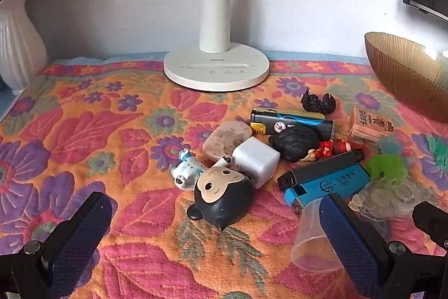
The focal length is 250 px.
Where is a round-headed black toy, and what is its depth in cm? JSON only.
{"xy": [224, 194], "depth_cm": 14.6}
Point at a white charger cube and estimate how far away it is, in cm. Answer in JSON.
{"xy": [255, 160], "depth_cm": 18.1}
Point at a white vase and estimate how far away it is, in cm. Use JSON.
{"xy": [19, 45], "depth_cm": 28.6}
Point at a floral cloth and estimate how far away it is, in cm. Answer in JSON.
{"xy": [175, 297], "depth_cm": 11.9}
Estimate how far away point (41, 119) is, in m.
0.252
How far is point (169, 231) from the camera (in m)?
0.157
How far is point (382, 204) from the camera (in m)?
0.156
